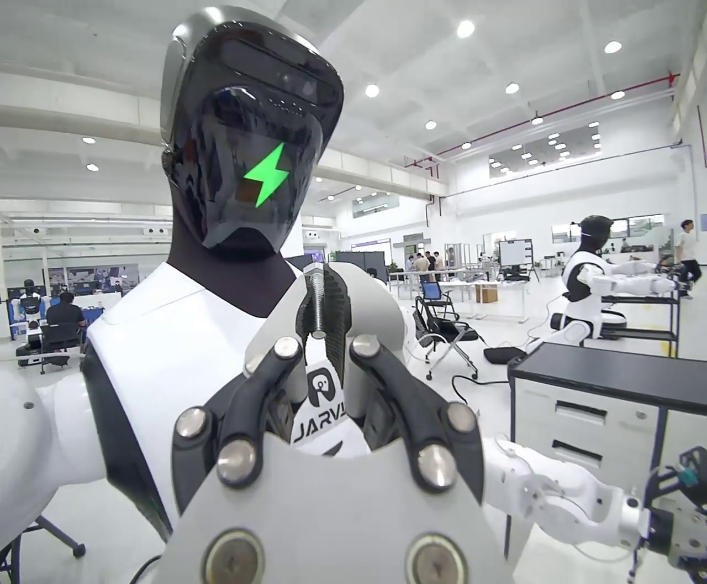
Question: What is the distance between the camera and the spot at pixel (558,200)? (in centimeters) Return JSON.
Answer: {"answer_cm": 573}

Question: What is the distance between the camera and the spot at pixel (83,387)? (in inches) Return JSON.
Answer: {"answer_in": 8}

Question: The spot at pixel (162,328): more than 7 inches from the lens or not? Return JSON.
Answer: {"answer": true}

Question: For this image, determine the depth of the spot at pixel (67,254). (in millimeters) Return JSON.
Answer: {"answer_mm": 5376}

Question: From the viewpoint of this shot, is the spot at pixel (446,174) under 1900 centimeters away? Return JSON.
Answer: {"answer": true}

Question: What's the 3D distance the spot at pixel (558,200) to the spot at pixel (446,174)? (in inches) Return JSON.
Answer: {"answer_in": 119}

